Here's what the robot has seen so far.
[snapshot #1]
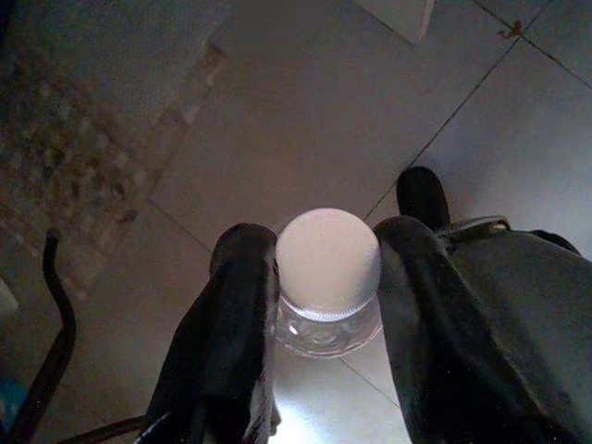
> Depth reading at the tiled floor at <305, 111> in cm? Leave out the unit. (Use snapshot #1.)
62.4
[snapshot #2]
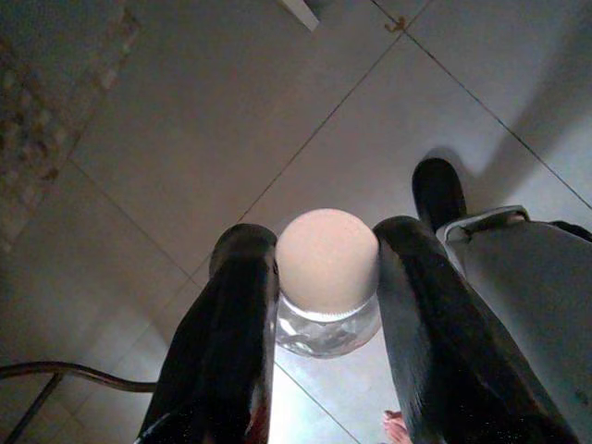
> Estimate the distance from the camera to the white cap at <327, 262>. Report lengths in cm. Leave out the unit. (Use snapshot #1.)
9.2
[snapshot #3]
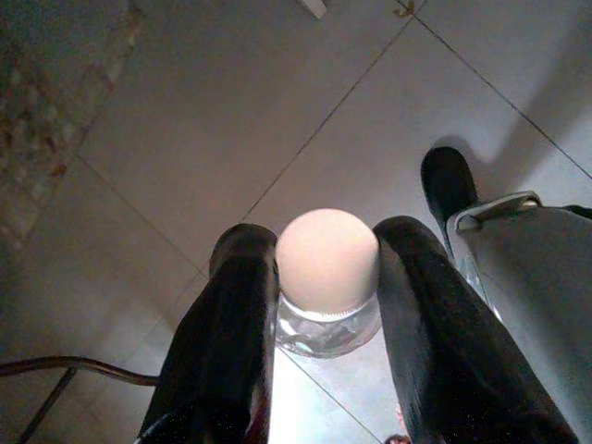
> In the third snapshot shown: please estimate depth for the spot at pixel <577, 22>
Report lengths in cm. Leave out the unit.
50.0
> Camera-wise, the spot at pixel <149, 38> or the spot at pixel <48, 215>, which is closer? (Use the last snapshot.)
spot at pixel <149, 38>
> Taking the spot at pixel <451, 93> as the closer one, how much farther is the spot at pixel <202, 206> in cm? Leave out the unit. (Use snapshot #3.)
16.0
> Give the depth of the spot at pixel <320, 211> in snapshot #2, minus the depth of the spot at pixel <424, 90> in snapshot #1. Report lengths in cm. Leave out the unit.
-48.1
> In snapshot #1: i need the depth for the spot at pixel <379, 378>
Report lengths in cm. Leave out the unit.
69.4
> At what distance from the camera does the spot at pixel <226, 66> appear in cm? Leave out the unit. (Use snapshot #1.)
64.4
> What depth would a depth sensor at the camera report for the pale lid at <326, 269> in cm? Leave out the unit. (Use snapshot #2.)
8.8
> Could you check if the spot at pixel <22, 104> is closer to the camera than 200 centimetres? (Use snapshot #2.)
Yes
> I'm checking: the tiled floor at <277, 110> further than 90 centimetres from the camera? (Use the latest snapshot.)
No
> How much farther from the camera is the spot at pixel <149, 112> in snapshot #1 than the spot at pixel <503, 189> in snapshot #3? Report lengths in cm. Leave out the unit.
12.6
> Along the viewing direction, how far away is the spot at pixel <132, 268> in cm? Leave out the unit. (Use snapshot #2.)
81.7
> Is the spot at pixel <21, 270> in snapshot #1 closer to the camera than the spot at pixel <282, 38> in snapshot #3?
No
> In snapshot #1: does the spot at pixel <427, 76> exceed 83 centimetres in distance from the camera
No
